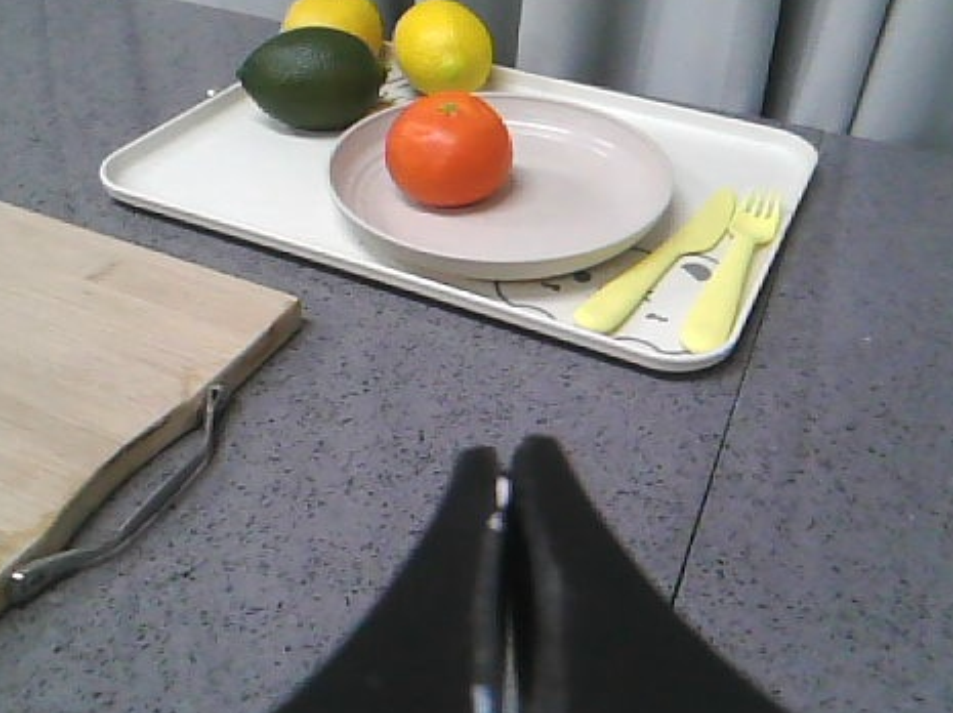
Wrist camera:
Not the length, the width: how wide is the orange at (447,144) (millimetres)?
70 millimetres
